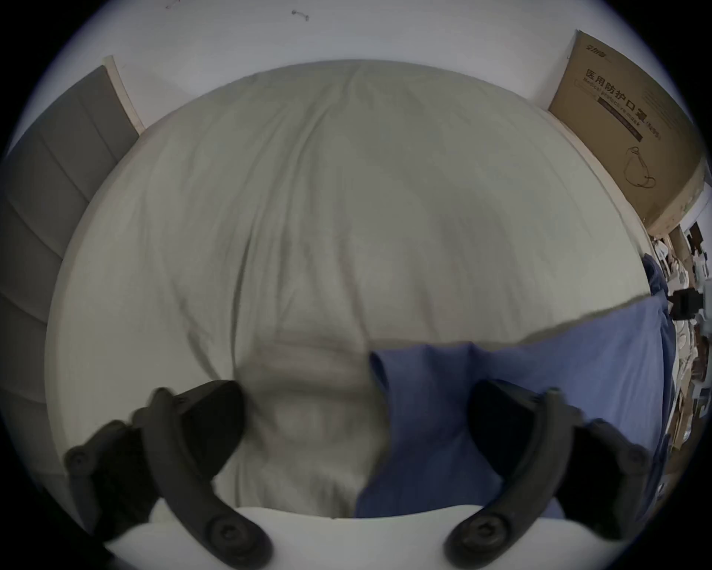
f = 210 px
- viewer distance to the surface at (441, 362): 3.2 inches
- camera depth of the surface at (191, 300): 3.5 inches
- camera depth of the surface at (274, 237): 4.0 inches
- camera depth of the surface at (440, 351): 3.3 inches
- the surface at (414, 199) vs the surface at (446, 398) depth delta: 1.4 inches
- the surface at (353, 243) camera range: 3.9 inches
